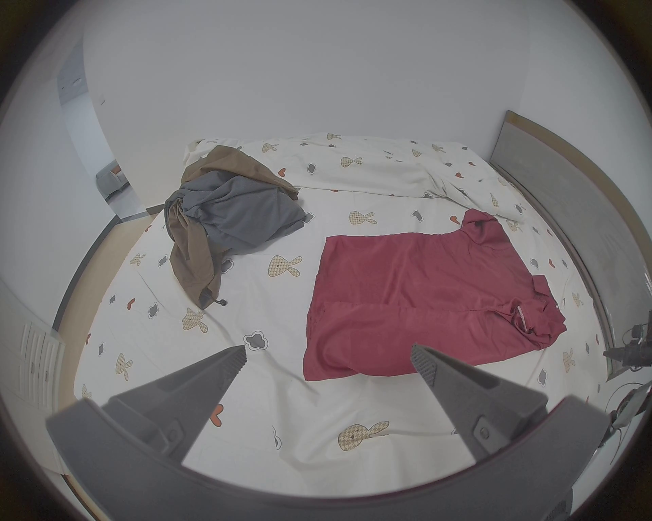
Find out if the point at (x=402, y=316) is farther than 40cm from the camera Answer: No.
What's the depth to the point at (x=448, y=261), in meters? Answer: 0.381m from the camera.
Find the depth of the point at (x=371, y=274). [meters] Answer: Its depth is about 0.373m.
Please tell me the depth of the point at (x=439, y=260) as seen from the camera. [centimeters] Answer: I'd estimate 38.5cm.
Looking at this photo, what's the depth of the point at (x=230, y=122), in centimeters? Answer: I'd estimate 78.2cm.
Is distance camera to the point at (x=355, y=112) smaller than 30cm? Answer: No.
